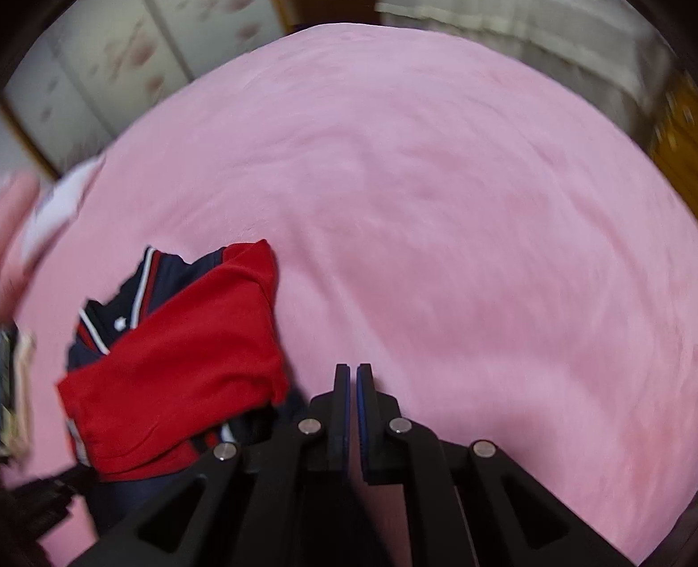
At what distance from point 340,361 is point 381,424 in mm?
72

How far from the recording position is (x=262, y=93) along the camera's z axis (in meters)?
0.40

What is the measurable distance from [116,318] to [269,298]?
18.6 centimetres

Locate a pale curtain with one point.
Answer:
(528, 20)

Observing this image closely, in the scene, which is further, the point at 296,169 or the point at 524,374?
the point at 296,169

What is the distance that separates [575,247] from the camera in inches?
5.80

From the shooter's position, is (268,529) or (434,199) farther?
(434,199)

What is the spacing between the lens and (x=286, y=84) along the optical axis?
391 millimetres

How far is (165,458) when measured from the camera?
12.8 cm

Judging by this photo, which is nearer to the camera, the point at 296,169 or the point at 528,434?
the point at 528,434

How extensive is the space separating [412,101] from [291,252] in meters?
0.24

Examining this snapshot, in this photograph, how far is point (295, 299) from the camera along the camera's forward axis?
0.571 ft

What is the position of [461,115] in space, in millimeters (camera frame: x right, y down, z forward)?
(121, -185, 239)

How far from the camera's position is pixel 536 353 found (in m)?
0.13

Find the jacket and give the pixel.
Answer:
(181, 358)

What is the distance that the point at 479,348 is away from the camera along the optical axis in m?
0.14

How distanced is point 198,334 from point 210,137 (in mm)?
350

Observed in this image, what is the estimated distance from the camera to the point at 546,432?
0.341 ft

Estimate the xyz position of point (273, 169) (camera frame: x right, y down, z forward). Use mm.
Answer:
(-75, -115, 250)
